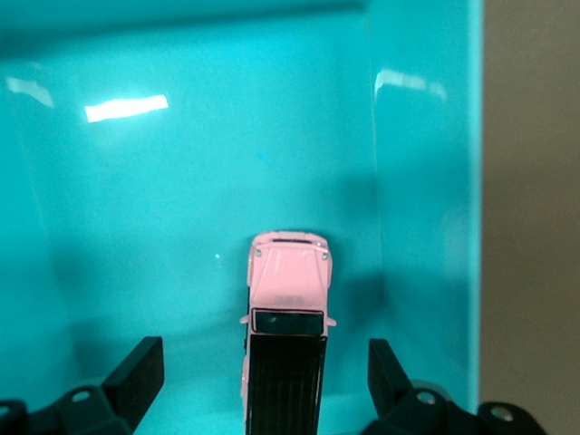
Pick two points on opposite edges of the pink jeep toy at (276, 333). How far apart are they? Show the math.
Actual size ≈ 4.5 cm
Endpoints: (247, 333), (327, 333)
Apparent size = 327 − 247 = 80 px
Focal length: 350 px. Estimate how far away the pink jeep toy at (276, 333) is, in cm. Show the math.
Distance = focal length × actual size / apparent size = 350 × 4.5 / 80 = 19.7 cm
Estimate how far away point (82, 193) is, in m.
0.220
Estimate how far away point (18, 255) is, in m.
0.206
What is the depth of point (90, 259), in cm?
22.9
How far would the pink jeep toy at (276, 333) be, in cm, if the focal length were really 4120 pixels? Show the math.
Distance = focal length × actual size / apparent size = 4120 × 4.5 / 80 = 231.8 cm
